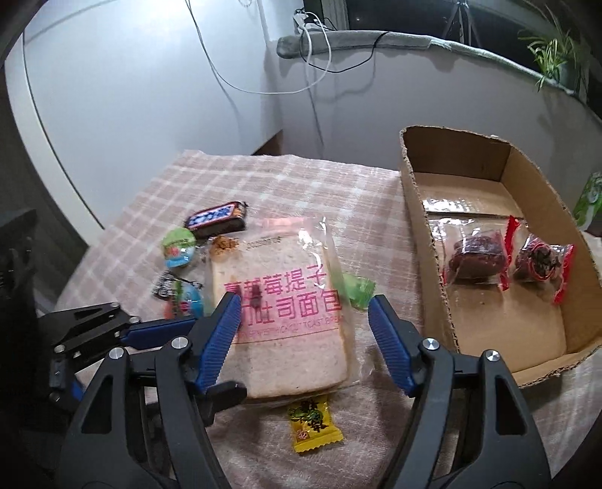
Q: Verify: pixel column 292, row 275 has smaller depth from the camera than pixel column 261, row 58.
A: yes
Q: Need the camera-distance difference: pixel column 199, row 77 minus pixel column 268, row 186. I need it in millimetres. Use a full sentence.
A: Pixel column 199, row 77 is farther from the camera than pixel column 268, row 186 by 99 mm.
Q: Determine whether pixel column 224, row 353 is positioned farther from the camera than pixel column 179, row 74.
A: no
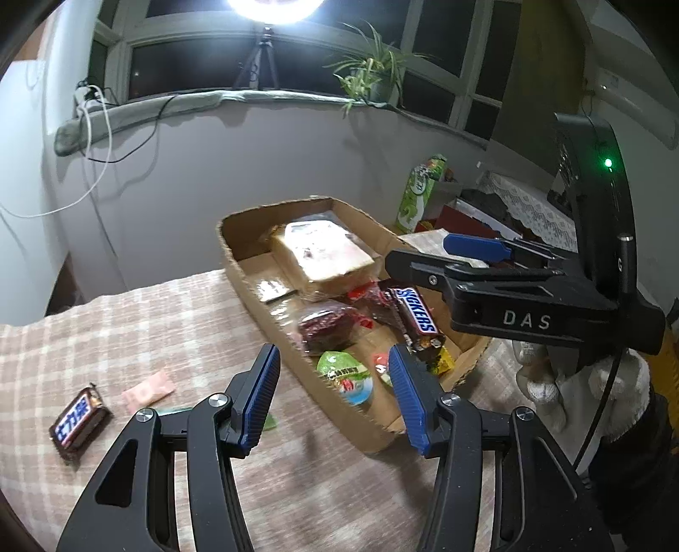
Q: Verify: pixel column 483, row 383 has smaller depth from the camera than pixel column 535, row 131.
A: yes
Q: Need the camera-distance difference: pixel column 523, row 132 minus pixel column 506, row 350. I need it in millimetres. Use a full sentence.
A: Pixel column 523, row 132 is farther from the camera than pixel column 506, row 350 by 640 mm.
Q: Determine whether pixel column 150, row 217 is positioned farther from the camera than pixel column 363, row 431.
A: yes
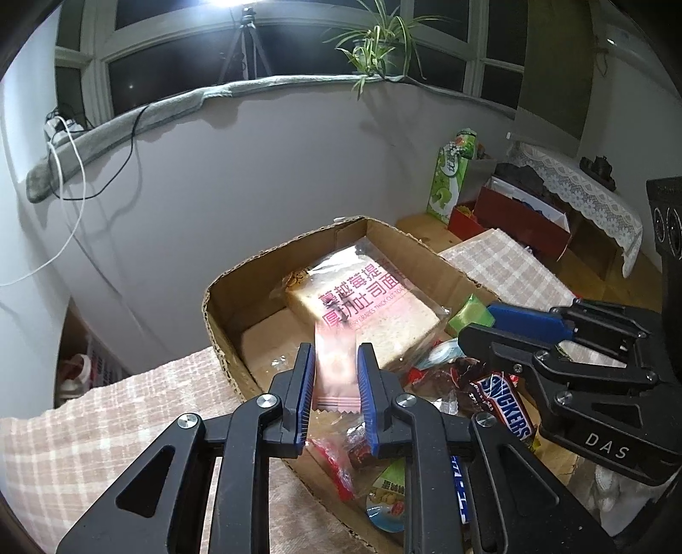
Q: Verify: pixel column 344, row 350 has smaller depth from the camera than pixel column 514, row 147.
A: yes
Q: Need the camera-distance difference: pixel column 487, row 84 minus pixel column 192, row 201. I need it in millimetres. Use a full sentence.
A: Pixel column 487, row 84 is farther from the camera than pixel column 192, row 201 by 828 mm.
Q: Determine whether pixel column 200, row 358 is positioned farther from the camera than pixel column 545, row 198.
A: no
